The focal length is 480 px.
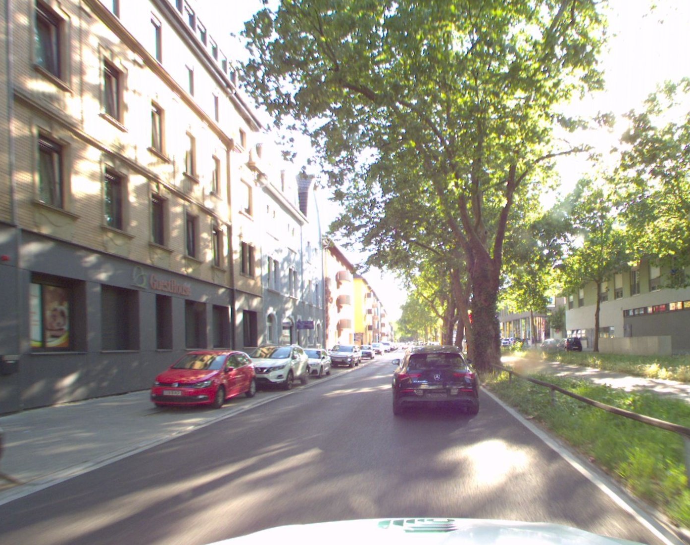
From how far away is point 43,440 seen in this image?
27.9ft

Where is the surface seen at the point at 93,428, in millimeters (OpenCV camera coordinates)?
(-4762, 3021, 9696)

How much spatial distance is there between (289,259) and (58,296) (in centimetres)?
2201

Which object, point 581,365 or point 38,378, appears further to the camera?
point 581,365

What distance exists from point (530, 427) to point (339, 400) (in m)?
6.10

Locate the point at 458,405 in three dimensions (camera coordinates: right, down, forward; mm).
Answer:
(2142, 2432, 8509)

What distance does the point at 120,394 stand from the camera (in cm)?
1562

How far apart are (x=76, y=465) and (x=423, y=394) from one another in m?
5.27

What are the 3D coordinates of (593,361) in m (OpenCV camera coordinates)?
(10.64, 3.72, 18.98)

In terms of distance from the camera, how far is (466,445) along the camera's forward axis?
6.60 meters

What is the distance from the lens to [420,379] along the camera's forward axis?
28.3 feet

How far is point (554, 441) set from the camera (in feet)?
21.9

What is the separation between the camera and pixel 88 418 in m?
11.1

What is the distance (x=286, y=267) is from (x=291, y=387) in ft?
60.0

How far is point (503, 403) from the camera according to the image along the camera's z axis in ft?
36.2

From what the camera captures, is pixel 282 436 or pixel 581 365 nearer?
pixel 282 436

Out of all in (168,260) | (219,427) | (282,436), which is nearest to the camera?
(282,436)

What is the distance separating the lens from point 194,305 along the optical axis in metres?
21.9

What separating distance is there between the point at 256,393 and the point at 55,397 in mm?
5118

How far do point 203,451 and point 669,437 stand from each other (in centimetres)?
660

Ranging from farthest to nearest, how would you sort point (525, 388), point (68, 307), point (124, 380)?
point (124, 380) > point (68, 307) > point (525, 388)

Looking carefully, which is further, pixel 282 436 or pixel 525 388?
pixel 525 388

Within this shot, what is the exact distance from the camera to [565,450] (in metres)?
6.08
